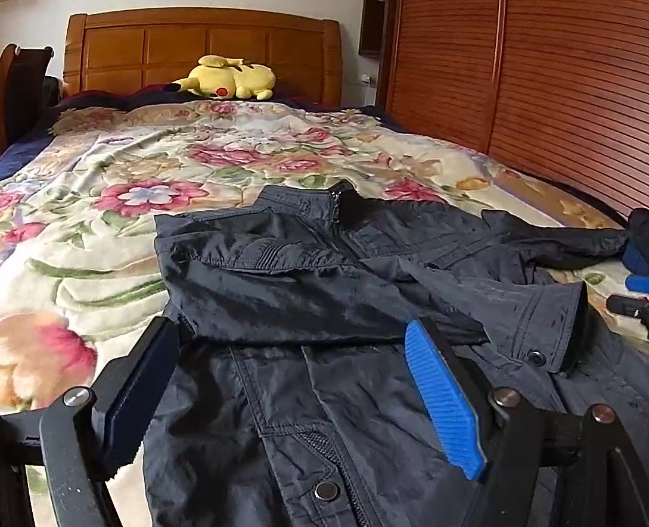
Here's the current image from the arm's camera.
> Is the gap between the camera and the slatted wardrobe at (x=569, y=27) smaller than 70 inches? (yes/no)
Yes
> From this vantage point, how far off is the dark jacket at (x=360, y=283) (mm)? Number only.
381
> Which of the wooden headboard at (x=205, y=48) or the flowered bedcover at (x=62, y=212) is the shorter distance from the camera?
flowered bedcover
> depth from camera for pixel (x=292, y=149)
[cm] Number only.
100.3
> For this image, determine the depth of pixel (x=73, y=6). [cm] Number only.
116.9
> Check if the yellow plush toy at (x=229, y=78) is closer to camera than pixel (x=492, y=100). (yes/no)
No
